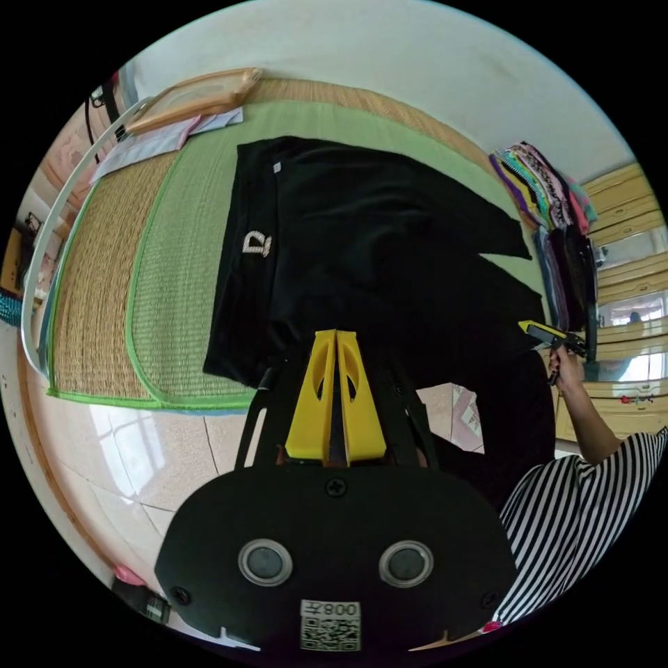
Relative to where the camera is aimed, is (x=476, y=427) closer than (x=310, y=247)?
No

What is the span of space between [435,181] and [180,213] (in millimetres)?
568

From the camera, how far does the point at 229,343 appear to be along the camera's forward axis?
22.3 cm

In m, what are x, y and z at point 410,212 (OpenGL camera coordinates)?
(0.135, 0.235, -0.302)

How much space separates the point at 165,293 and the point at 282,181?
254mm

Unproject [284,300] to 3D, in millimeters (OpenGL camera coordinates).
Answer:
(-69, 51, -243)

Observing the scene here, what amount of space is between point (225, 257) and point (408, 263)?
0.280 m

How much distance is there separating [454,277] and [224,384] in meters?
0.429

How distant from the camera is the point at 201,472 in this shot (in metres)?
0.685

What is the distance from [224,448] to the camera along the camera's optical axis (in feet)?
2.398

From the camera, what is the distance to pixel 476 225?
389mm

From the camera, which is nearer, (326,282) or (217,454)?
(326,282)

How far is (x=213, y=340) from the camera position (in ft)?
0.714

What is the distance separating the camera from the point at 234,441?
0.745m

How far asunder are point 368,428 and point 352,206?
1.066 ft

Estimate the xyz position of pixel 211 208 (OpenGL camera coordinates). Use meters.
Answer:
(-0.206, 0.215, -0.238)

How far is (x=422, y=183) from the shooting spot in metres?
0.349

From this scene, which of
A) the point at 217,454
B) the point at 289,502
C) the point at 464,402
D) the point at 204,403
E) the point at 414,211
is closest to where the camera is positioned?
the point at 289,502

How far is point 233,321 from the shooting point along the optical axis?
226 millimetres

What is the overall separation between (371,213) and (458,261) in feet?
0.677

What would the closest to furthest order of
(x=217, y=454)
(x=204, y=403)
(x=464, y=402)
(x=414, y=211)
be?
(x=204, y=403)
(x=414, y=211)
(x=217, y=454)
(x=464, y=402)

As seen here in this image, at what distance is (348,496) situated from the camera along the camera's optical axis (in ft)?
0.147
